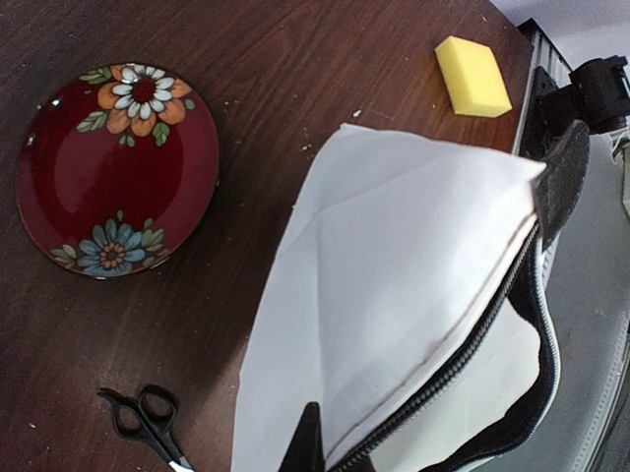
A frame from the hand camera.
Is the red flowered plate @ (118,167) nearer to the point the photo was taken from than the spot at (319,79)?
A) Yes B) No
A
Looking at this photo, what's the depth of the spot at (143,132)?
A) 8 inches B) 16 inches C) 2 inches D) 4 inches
A
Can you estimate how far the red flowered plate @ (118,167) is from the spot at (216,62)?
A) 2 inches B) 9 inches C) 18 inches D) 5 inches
D
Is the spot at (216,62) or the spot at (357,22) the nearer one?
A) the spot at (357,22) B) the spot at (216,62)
B
